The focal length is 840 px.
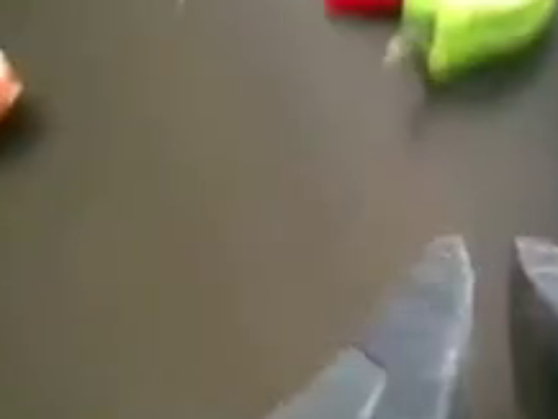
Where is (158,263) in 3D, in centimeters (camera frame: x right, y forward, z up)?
(-2.6, 19.9, -1.2)

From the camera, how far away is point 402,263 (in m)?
0.182

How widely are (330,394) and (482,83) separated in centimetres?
14.0

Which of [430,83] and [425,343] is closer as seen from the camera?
[425,343]

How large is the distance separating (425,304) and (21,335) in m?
0.141

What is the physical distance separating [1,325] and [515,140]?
0.408ft

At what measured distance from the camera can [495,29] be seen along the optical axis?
0.180 m

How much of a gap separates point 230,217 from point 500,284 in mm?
64

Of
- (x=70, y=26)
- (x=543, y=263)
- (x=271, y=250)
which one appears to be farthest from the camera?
(x=70, y=26)

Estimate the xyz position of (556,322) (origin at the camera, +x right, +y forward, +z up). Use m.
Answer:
(0.027, 0.078, -0.011)

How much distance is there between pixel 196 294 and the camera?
0.636 ft

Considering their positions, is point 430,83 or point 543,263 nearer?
point 543,263

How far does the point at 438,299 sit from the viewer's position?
8.3 cm

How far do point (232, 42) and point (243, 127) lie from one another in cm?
2.5

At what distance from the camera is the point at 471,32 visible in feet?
0.589

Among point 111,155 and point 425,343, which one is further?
point 111,155

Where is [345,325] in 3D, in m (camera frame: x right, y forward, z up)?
(0.015, 0.181, -0.024)

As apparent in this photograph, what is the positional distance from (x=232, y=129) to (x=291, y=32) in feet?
0.098

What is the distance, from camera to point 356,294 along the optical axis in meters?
0.182

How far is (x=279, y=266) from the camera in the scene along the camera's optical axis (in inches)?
7.48

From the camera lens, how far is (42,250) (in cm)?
21.0

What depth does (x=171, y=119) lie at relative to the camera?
0.700ft

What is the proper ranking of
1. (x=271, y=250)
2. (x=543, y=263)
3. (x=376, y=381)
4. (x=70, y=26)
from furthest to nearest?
1. (x=70, y=26)
2. (x=271, y=250)
3. (x=543, y=263)
4. (x=376, y=381)
